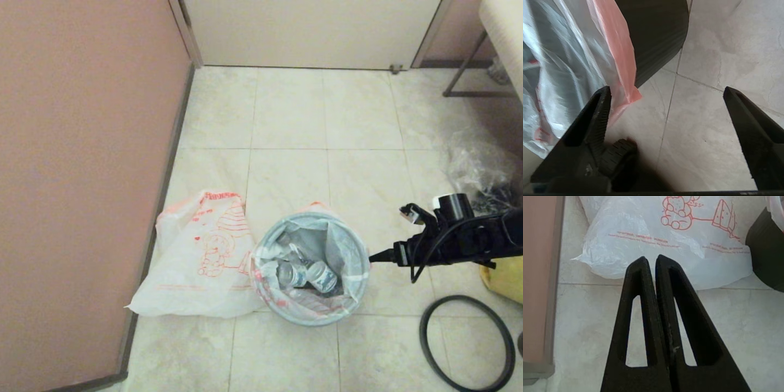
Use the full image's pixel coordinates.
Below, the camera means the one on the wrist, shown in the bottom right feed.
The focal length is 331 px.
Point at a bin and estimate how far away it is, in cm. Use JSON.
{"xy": [781, 262], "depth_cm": 60.6}
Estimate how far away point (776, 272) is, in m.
0.646
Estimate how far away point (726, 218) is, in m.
0.676
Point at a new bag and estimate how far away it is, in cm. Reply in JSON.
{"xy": [656, 208], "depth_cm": 61.7}
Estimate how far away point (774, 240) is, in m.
0.594
